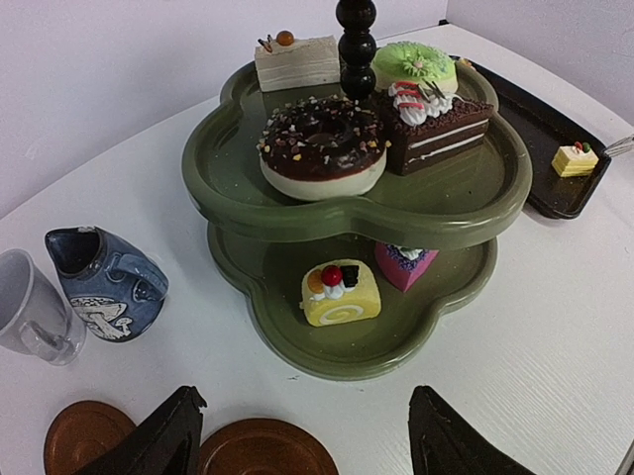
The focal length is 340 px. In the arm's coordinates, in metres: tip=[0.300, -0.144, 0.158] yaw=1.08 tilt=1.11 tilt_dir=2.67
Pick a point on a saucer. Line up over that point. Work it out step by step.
Saucer: at (263, 450)
Spot straight below the gripper: (317, 437)
Gap right in the image ≈ -0.040 m
Gap up in the image ≈ -0.011 m
Image right, in the arm's axes = (cos(yaw), sin(yaw)) = (cos(1.08), sin(1.08)) = (0.471, 0.882)
Image up, in the arm's axes = (-sin(yaw), cos(yaw)) = (-0.882, 0.471)
Move = gap right · image right + gap up · image up = -0.040 · (0.471, 0.882) + (-0.011) · (-0.882, 0.471) = (-0.009, -0.040) m
Goal = tip + move = (0.300, -0.144) + (-0.009, -0.040) = (0.291, -0.184) m
Distance to move = √((-0.009)² + (-0.040)²) = 0.041 m
Lined up before moving (within 0.02 m)? 0.041 ≥ 0.02, so no
